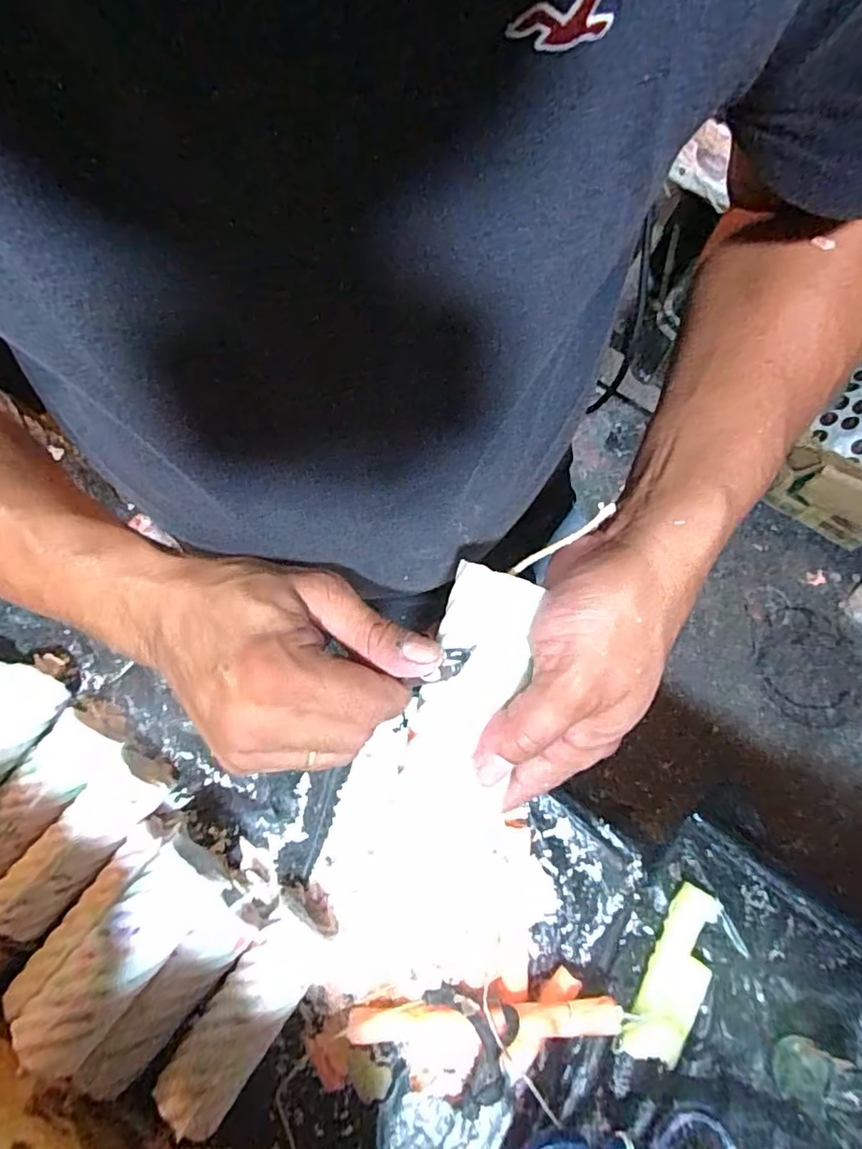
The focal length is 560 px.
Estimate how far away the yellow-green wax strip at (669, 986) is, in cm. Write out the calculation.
Endpoints: (706, 891), (641, 1059)
Physical size ≈ 13.9 cm
Size in pixels = sqrt((706 - 641)^2 + (1059 - 891)^2) = 180 px
Depth = focal length * physical size / size in pixels = 560 * 13.9 / 180 = 43.2 cm
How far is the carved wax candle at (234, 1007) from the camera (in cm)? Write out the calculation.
Endpoints: (306, 920), (171, 1130)
Physical size ≈ 18.3 cm
Size in pixels = sqrt((306 - 171)^2 + (1130 - 920)^2) = 250 px
Depth = focal length * physical size / size in pixels = 560 * 18.3 / 250 = 41.0 cm
